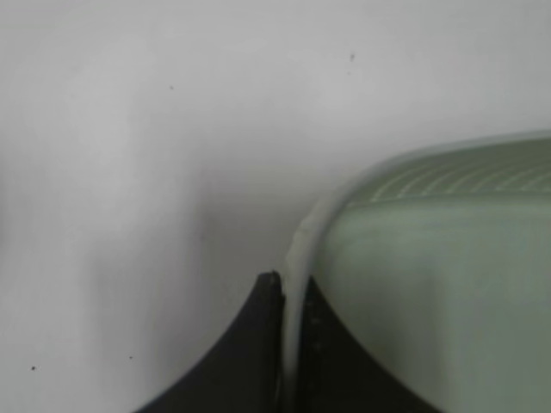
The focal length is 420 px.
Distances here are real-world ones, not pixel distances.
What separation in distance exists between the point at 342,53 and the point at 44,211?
0.16 metres

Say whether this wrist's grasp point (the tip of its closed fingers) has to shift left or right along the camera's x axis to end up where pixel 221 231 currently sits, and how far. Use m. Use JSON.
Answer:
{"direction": "left", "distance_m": 0.029}

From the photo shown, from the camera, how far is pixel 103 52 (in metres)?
0.19

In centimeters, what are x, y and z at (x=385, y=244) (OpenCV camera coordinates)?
(4.6, 2.1, 18.0)

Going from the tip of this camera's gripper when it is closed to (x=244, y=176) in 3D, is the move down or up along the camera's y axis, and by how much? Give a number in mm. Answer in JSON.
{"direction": "up", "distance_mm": 41}

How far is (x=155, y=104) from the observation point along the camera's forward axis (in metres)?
0.20

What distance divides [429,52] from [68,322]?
218mm

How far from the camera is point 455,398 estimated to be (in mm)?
179

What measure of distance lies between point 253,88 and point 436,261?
115mm

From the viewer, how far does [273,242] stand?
21.0 centimetres

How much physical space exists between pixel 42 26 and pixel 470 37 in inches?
8.08

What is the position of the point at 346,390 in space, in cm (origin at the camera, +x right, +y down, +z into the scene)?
(1.1, 3.1, 6.7)

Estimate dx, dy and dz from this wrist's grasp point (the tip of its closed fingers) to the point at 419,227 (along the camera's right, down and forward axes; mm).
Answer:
(59, -18, 62)

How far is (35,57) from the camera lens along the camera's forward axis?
18.8cm

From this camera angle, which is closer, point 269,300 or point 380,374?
point 380,374

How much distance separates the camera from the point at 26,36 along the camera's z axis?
0.19 m

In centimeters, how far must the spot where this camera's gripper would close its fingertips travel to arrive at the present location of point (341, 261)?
6.2

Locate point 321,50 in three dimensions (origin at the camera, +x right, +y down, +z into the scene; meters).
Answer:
(0.022, -0.071, 0.208)

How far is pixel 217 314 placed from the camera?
0.21 metres

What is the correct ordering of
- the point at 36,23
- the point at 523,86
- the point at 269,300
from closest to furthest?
the point at 269,300 < the point at 36,23 < the point at 523,86

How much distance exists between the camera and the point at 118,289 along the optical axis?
0.654 feet

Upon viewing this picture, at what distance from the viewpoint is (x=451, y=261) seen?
0.600 ft

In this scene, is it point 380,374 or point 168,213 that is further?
point 168,213

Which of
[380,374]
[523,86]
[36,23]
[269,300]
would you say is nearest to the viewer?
[380,374]

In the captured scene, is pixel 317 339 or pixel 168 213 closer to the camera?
pixel 317 339

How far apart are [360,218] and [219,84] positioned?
9.1cm

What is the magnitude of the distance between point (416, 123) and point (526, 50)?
0.07 metres
